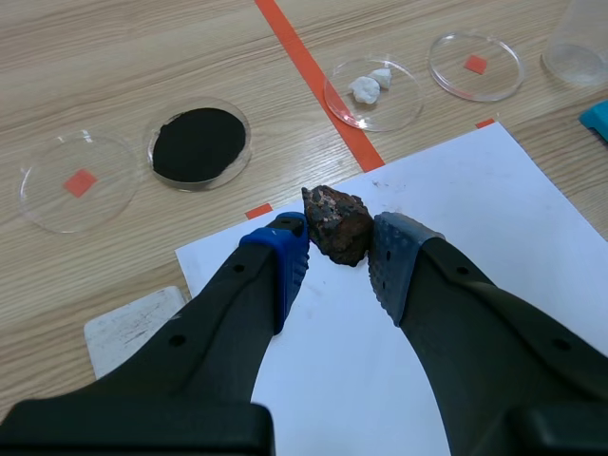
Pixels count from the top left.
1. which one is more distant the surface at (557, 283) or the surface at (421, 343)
The surface at (557, 283).
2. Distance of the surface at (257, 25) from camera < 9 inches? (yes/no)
No.
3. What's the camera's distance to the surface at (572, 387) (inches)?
2.5 inches.
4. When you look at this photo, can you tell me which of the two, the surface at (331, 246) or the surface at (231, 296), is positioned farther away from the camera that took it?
The surface at (331, 246).
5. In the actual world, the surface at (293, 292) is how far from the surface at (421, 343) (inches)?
1.8 inches.
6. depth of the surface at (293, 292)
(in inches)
5.3 inches.
